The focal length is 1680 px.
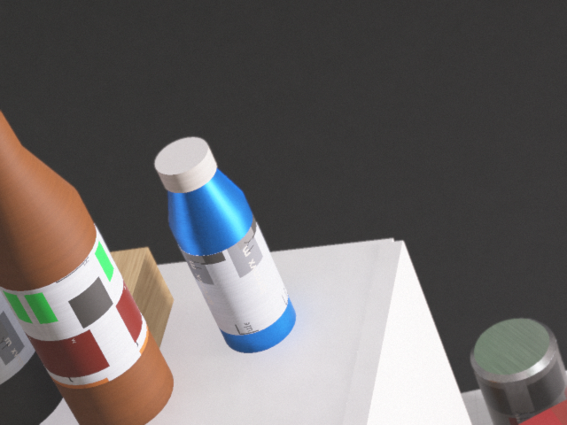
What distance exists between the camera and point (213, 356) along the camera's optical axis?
3.133ft

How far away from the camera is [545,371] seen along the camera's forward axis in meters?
1.247

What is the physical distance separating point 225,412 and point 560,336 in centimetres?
156.7

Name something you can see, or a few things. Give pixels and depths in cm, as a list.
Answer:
- bottle (224, 249): 89.8 cm

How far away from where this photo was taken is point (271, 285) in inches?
36.55

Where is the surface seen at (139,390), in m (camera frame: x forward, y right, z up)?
(0.919, -0.079, -0.098)

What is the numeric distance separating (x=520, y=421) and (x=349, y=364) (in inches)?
15.44

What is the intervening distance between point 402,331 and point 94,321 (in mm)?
183

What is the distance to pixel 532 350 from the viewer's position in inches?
49.42

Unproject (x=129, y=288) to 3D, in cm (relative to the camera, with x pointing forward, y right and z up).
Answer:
(95.5, -8.7, -4.3)

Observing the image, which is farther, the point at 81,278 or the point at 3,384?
the point at 3,384

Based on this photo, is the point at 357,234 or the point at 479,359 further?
the point at 357,234

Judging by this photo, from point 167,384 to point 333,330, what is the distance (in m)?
0.098

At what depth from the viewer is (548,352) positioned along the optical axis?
4.101 feet

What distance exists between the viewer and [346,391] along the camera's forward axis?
0.899 m

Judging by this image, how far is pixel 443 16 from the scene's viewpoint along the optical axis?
313.7cm

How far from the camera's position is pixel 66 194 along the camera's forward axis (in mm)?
859

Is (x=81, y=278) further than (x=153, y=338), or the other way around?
(x=153, y=338)
